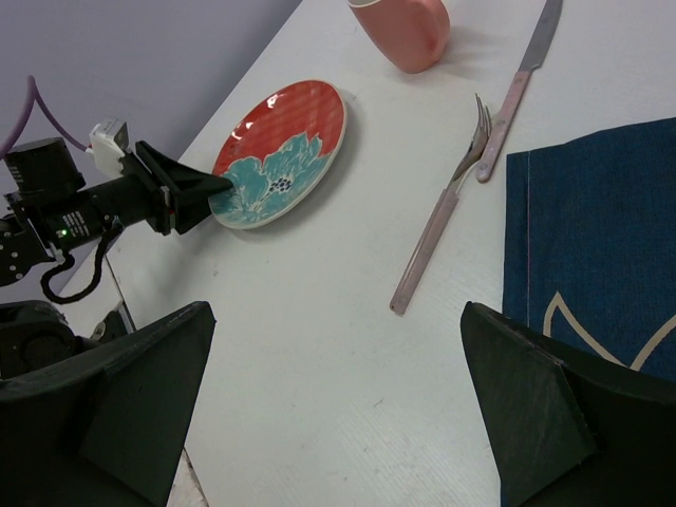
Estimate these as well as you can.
The distance separating the plate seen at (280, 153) from the fingertips is 41.1 cm.
